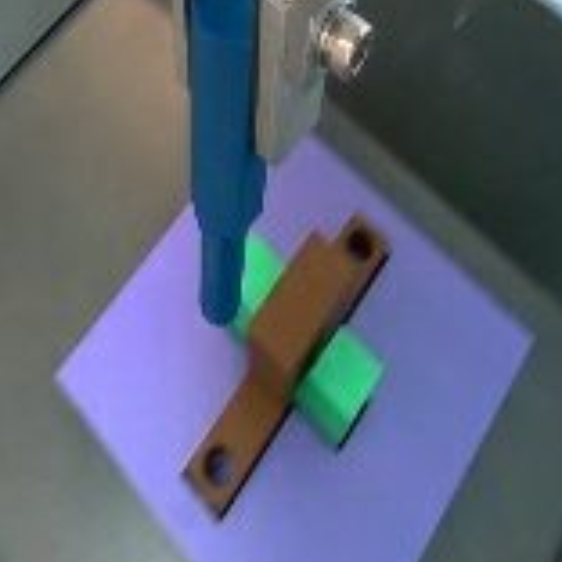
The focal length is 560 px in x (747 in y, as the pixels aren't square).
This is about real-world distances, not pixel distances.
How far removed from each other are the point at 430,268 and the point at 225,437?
17.0 centimetres

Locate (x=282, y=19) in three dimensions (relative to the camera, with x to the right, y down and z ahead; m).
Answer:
(0.000, -0.039, 0.108)

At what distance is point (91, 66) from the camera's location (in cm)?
51.2

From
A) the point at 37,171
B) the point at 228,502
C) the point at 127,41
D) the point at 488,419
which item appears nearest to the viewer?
the point at 228,502

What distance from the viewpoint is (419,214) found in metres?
0.483

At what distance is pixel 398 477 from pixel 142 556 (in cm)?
17.9

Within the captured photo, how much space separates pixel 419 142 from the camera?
474 mm

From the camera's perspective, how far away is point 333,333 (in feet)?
1.210

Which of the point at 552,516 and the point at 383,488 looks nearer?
the point at 383,488

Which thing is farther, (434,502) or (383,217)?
(383,217)

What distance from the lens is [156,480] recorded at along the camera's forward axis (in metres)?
0.360

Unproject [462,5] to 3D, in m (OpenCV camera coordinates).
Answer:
(0.127, -0.146, 0.400)

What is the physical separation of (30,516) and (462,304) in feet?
1.069

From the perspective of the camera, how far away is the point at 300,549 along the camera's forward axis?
0.354m

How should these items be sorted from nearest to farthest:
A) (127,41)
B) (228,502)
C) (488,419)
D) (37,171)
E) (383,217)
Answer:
1. (228,502)
2. (488,419)
3. (383,217)
4. (37,171)
5. (127,41)

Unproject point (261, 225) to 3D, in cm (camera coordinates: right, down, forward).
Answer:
(-1.5, -3.1, 41.5)

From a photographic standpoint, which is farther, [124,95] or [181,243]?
[124,95]

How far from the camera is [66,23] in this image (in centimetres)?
52.5

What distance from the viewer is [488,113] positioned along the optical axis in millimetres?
427

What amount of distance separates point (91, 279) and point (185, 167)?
0.357 ft

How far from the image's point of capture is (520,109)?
1.350ft

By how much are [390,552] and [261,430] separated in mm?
93

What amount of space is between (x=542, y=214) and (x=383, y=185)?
0.392 feet
